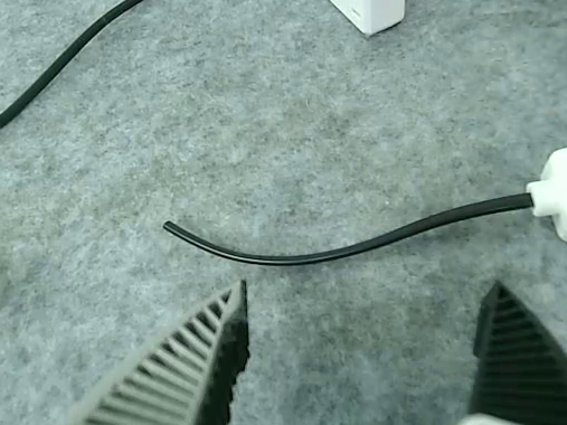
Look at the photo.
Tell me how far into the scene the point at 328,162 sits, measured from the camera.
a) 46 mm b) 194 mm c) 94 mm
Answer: b
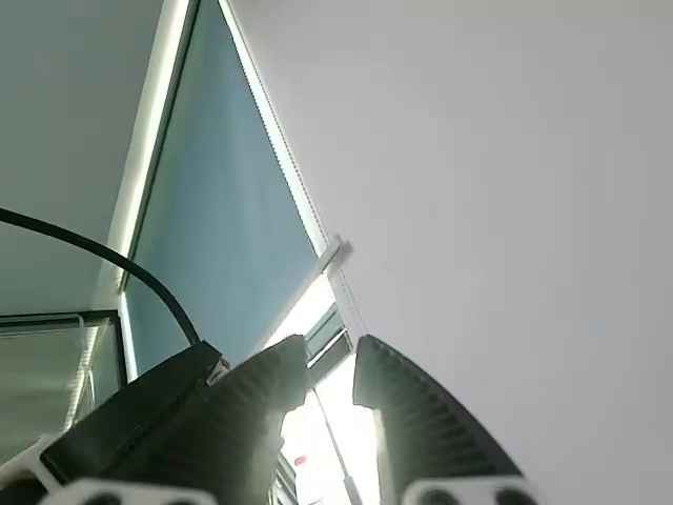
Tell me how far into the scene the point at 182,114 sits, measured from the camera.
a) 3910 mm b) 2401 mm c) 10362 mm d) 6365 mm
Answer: b
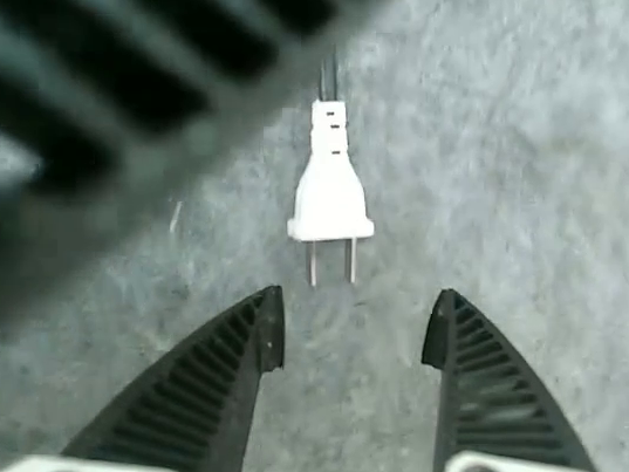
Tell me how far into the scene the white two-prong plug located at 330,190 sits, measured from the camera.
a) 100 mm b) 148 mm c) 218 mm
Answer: b
